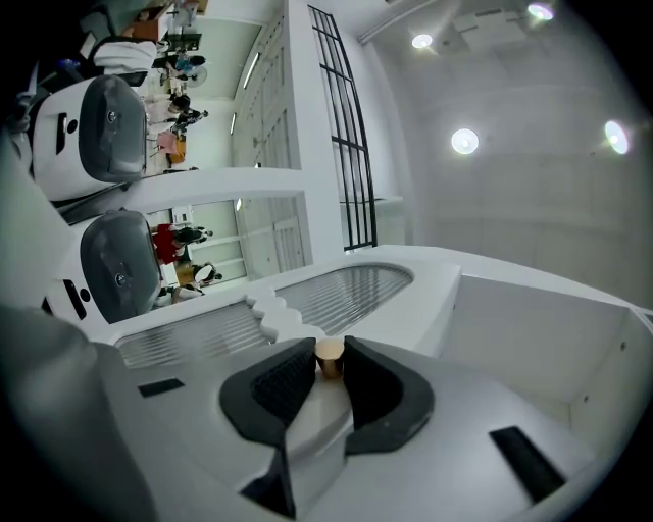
Q: Tell me how far into the scene the small tan knob at x=329, y=356 sits, measured from the camera. I need it in meters.
A: about 0.10m
Q: Depth estimate for pixel x=223, y=171, please. I need it in meters.
A: about 1.00m
Q: Given pixel x=346, y=329 and pixel x=408, y=139, return the one closer to the camera.
A: pixel x=346, y=329
Q: Along the viewing direction, how far away is pixel x=454, y=157? I need it in meters.
A: about 2.29m
Q: Let me know the depth of pixel x=418, y=290. I need it in meters.
A: about 0.19m
Q: If I'm looking through this camera, how far away is pixel x=344, y=168? I need it in meters.
A: about 2.02m
Q: From the viewpoint of this shot, is pixel x=373, y=227 under 2m away? (yes/no)
A: no
